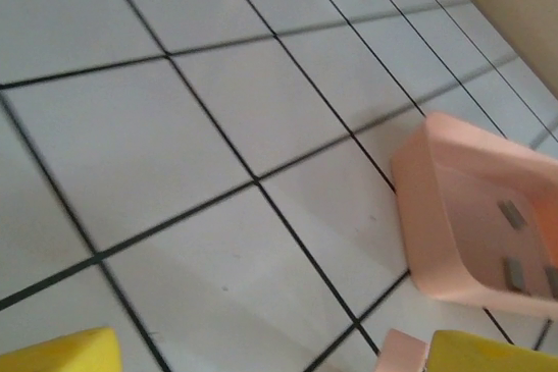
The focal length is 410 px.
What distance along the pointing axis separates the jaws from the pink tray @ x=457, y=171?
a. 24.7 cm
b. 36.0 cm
a.
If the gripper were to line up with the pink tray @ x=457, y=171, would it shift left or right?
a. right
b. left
a.
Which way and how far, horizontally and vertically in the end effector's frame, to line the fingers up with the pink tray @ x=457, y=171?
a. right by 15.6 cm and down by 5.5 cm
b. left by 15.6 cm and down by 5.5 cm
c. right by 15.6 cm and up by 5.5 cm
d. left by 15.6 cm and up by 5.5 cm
a.
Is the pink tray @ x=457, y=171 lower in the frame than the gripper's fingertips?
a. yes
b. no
b.
